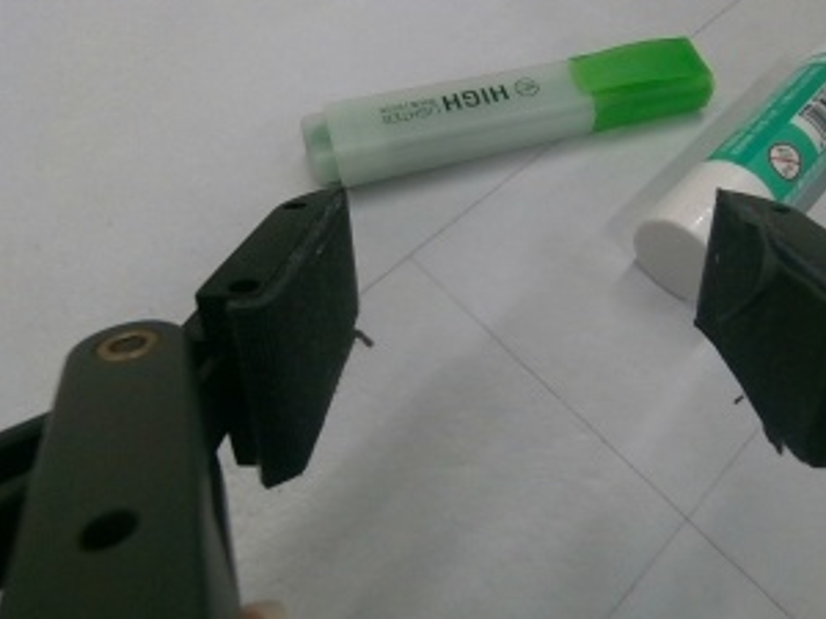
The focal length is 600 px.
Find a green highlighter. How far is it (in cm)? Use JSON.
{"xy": [381, 136], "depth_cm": 16.1}
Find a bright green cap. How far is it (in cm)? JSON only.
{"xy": [645, 78], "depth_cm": 17.4}
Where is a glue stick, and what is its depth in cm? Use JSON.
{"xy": [766, 163], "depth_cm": 14.6}
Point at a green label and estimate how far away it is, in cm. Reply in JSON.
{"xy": [791, 136], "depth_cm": 15.0}
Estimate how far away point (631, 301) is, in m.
0.16
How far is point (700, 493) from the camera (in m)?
0.13
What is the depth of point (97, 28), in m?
0.20
